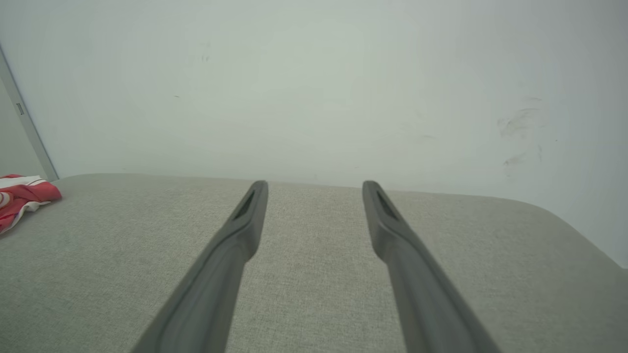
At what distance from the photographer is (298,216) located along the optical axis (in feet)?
1.228

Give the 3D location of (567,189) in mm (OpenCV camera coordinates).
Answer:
(625, 38, 557)

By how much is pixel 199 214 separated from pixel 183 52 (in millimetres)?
451

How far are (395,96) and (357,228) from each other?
0.348m

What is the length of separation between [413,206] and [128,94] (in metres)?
0.796

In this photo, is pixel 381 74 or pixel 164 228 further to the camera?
pixel 381 74

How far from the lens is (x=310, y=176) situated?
667mm

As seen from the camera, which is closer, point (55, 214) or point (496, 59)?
point (55, 214)

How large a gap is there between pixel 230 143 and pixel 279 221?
0.388m

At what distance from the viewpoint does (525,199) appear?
0.583m

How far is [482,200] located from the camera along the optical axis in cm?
44.3

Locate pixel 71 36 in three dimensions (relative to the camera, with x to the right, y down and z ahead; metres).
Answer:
(-0.672, -0.385, 0.621)

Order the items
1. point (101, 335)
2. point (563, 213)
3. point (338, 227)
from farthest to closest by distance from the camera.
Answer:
point (563, 213) → point (338, 227) → point (101, 335)

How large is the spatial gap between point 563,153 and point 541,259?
0.402m

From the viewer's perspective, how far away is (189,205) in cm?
41.3

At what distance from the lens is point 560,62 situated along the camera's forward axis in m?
0.458

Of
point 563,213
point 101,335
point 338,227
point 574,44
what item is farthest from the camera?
point 563,213

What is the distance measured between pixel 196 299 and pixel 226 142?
0.656 metres

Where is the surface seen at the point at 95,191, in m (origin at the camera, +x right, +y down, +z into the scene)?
(-0.449, 0.036, 0.476)

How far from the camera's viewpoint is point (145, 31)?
22.95 inches

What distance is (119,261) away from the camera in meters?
0.291

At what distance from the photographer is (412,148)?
58.6cm

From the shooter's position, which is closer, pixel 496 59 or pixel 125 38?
pixel 496 59
